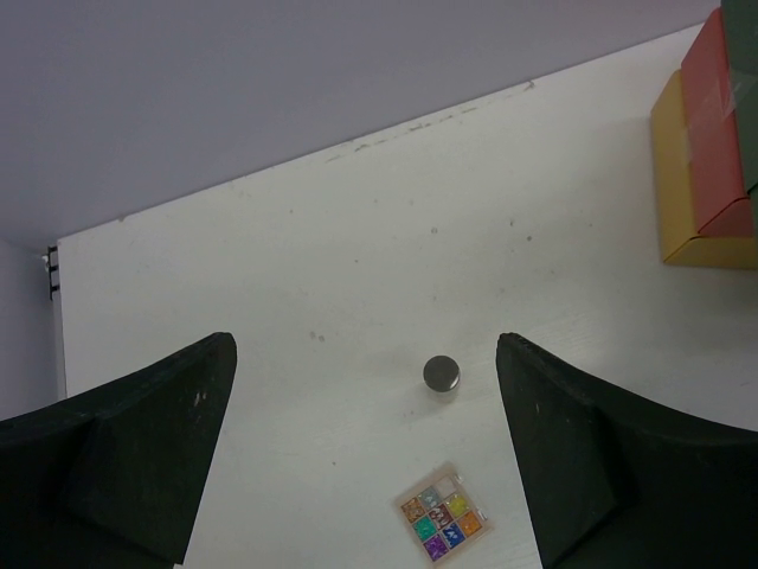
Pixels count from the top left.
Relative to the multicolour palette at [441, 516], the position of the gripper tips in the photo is higher.
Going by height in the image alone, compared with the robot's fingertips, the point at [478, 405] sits lower.
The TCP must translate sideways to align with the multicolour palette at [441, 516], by 63 mm to the right.
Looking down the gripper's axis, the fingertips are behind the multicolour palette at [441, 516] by 31 mm.
